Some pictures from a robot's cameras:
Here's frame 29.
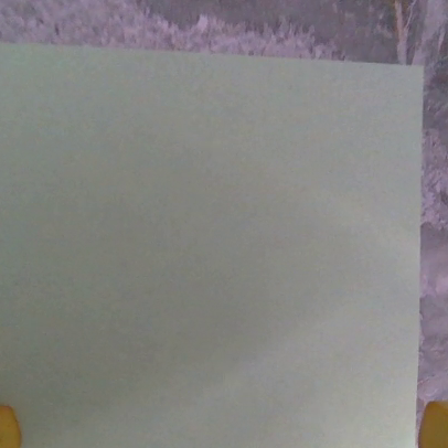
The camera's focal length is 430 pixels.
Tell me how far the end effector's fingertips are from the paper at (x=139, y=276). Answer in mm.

38 millimeters

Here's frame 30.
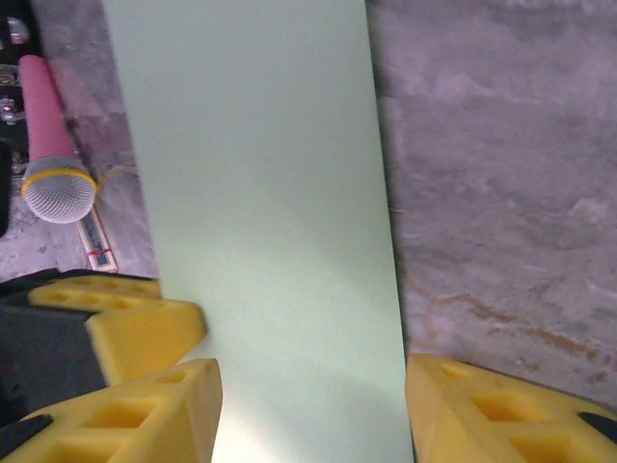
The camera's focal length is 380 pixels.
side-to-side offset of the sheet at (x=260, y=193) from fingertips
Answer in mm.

Left 17 millimeters

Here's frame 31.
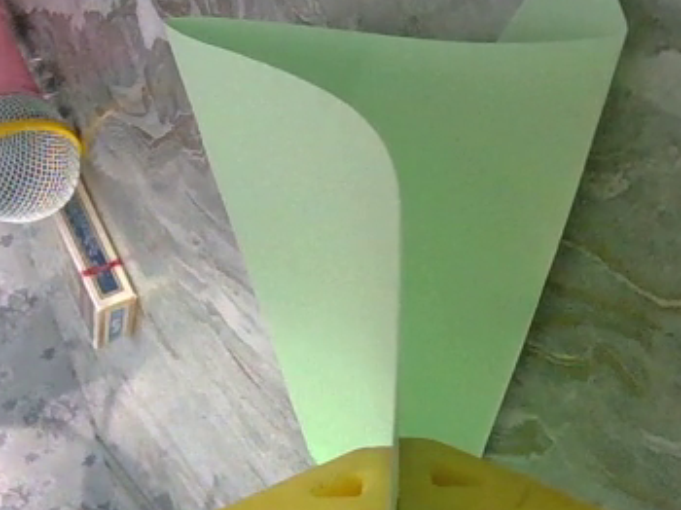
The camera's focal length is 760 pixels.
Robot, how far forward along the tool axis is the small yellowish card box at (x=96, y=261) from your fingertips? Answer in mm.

234 millimeters

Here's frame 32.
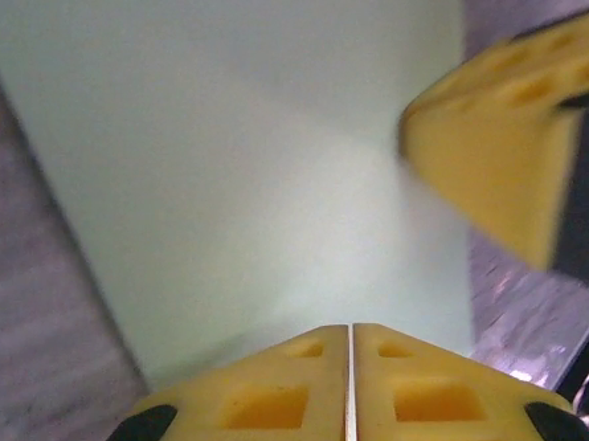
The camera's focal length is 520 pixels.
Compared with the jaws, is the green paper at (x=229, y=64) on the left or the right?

Left

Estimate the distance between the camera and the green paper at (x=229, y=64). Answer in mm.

83 millimeters

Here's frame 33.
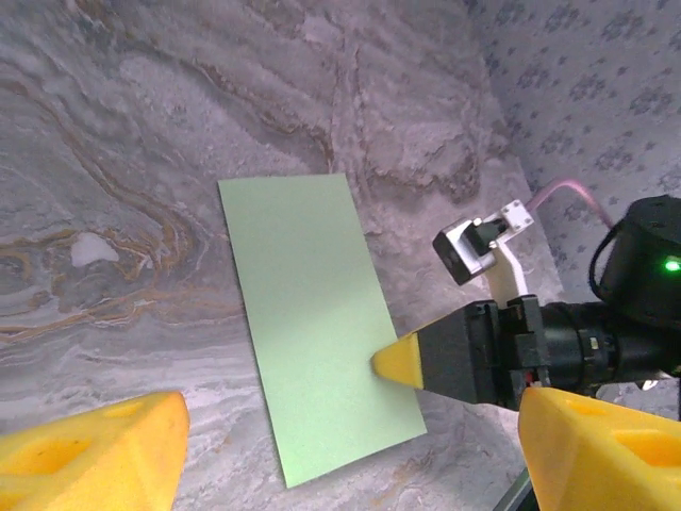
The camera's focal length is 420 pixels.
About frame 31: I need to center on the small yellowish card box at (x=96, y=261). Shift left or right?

Left

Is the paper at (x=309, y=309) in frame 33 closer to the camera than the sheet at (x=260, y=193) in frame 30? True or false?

False

